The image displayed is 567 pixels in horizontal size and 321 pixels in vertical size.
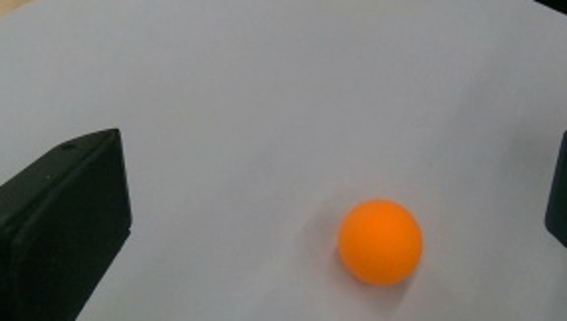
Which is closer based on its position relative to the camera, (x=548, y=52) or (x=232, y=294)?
(x=232, y=294)

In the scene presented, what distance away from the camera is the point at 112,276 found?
0.664 feet

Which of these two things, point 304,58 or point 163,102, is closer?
point 163,102

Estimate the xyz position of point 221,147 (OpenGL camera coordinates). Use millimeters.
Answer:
(-36, 8, -251)

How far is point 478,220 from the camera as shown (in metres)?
0.247

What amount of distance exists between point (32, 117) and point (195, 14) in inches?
5.23

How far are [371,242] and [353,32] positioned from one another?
189 millimetres

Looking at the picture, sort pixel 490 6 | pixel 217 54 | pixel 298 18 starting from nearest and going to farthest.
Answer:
pixel 217 54 → pixel 298 18 → pixel 490 6

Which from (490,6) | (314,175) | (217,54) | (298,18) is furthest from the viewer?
(490,6)

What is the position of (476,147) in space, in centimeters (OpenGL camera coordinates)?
(12.6, 0.9, -27.8)

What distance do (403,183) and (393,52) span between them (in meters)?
0.115

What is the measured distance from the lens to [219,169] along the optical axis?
0.243m

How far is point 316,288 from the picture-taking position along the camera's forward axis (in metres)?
0.212

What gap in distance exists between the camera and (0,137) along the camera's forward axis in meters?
0.235

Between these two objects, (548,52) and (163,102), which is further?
(548,52)

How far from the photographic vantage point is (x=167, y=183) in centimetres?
23.3

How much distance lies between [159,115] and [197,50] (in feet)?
0.203

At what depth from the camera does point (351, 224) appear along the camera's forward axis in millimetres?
202

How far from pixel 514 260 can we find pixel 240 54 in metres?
0.211

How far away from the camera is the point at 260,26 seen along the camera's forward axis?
1.034 ft

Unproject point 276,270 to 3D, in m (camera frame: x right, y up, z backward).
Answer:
(-0.003, -0.054, -0.215)

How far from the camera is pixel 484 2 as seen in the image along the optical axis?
0.372 m

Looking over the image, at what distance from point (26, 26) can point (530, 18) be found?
40.0 centimetres
